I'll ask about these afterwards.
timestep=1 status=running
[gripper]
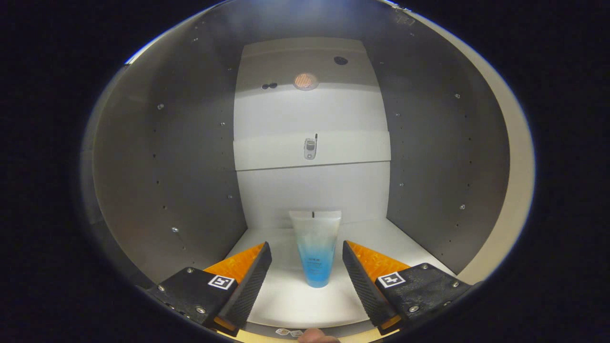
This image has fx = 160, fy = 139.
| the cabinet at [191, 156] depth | 175 millimeters |
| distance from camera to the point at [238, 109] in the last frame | 309 millimeters |
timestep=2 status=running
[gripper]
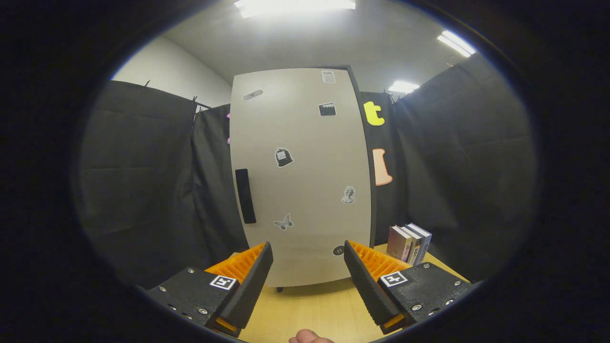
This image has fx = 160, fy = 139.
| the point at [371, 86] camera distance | 2213 millimeters |
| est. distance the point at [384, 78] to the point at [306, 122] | 2727 millimeters |
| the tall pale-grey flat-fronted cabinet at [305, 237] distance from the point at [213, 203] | 910 millimeters |
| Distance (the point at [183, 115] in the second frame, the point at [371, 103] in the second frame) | 1570 millimeters |
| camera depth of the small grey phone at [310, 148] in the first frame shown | 320 millimeters |
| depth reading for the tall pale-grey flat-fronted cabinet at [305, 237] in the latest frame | 346 millimeters |
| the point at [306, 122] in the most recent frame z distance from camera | 335 millimeters |
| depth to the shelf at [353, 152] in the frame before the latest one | 322 millimeters |
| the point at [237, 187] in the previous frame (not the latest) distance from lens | 321 millimeters |
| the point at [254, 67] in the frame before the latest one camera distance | 295 millimeters |
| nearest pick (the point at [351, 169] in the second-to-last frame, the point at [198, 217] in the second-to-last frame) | the point at [198, 217] in the second-to-last frame |
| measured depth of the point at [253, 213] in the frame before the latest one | 337 millimeters |
